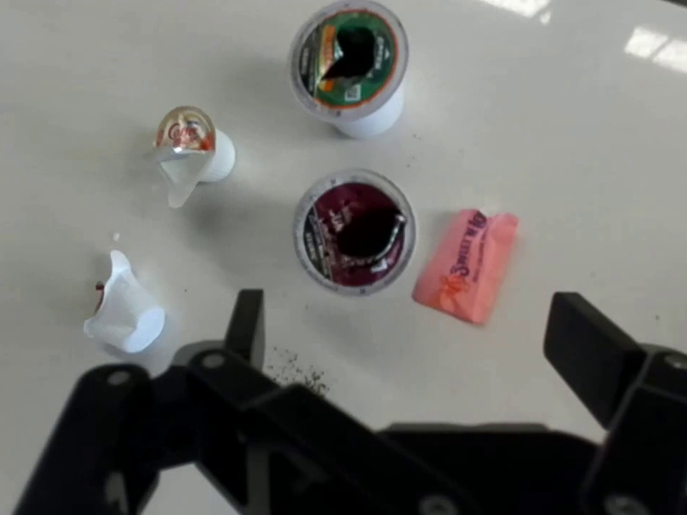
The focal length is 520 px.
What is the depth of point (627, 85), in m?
0.220
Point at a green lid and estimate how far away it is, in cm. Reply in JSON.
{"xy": [382, 85], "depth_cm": 20.3}
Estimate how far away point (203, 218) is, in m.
0.269
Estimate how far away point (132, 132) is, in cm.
28.5
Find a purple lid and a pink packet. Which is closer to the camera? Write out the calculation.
Purple lid: at (336, 208), depth ≈ 20.4 cm
Pink packet: at (465, 267), depth ≈ 22.5 cm
Comparison: 20.4 < 22.5
Closer to the camera: purple lid
